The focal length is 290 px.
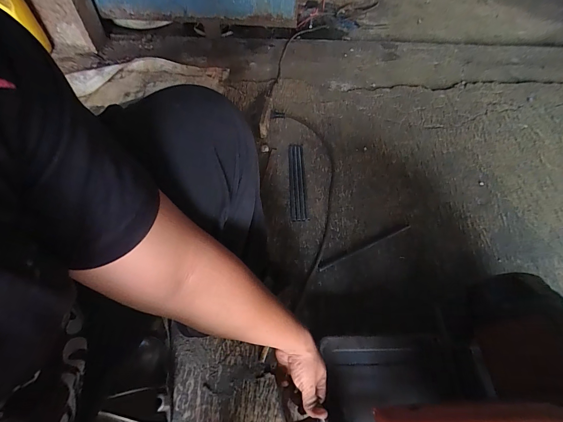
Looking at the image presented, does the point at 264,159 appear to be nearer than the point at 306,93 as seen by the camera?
Yes

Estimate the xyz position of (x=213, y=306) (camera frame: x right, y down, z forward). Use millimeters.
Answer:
(-72, 102, 307)

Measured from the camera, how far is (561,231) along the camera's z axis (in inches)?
29.53

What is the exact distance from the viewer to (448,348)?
1.704 feet

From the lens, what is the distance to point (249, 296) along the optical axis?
1.087ft

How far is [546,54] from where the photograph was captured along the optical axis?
1.23m

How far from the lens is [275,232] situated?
74.2cm

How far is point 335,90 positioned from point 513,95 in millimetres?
651

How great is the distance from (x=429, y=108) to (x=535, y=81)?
0.53m

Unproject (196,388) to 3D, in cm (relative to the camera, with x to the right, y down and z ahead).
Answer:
(-16.4, 34.2, 55.3)

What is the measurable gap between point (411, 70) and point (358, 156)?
1.854 ft

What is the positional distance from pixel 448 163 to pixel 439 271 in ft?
1.18

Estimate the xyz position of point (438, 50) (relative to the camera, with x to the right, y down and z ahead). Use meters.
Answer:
(0.668, -0.684, 1.223)

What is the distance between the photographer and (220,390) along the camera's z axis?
55.2 centimetres

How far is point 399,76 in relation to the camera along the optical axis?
3.781 feet

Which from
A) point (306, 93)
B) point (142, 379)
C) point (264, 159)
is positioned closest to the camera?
point (142, 379)

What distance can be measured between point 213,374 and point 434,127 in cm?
96.7

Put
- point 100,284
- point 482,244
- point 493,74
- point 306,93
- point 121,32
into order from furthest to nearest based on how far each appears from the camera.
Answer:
1. point 121,32
2. point 493,74
3. point 306,93
4. point 482,244
5. point 100,284

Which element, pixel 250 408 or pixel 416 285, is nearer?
pixel 250 408

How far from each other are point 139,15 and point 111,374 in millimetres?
1424

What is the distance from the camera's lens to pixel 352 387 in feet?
1.65

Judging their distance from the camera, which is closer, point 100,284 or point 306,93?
point 100,284

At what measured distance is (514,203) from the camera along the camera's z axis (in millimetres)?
805
